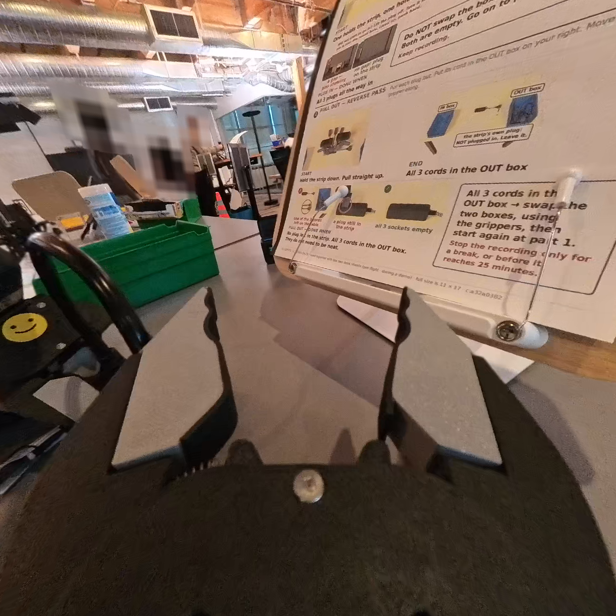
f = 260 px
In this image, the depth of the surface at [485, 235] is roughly 16.8 centimetres.
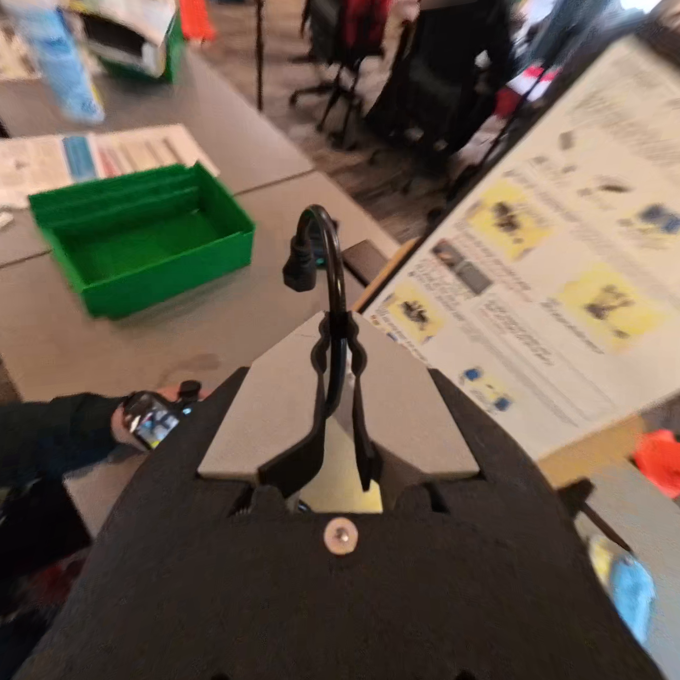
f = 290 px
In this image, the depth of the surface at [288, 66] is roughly 268.7 centimetres.
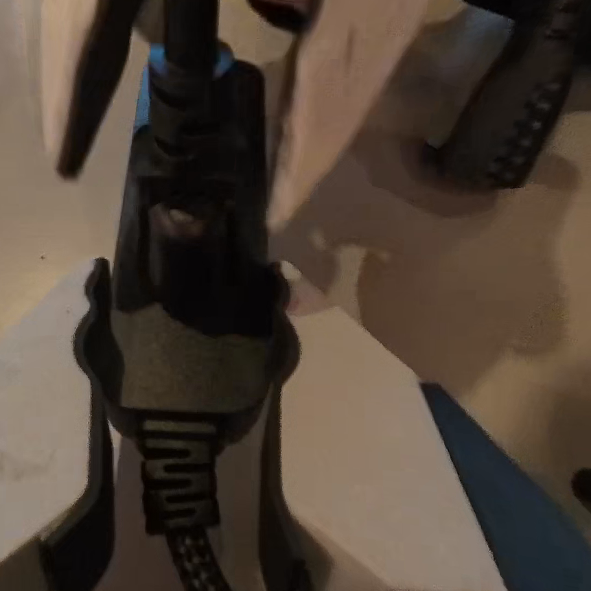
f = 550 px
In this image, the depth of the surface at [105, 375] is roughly 10.5 centimetres.
